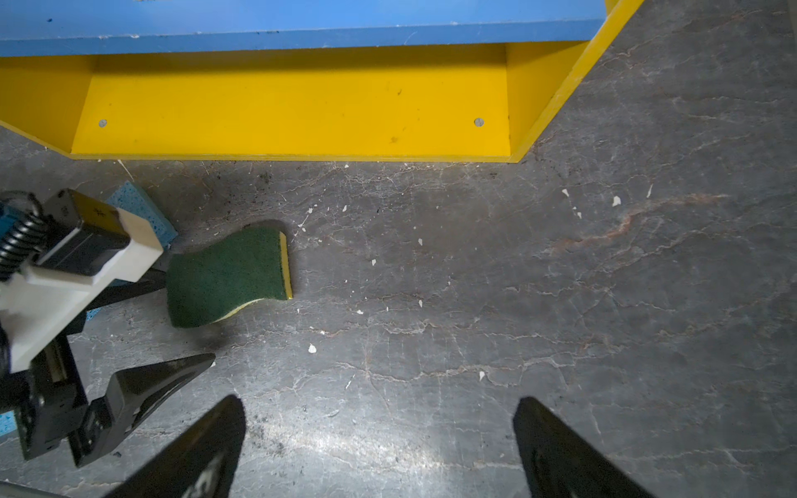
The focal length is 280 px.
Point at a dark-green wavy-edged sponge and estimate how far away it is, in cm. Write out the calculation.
Location: (233, 274)
Endpoints: (167, 294), (287, 257)
Apparent span = sqrt((287 - 167)^2 + (294 - 257)^2) = 126 px
Real span: about 11.6 cm
Depth = focal length * real span / apparent span = 280 * 11.6 / 126 = 25.8 cm
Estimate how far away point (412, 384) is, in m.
0.254
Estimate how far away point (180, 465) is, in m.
0.065
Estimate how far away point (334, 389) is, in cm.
25.8
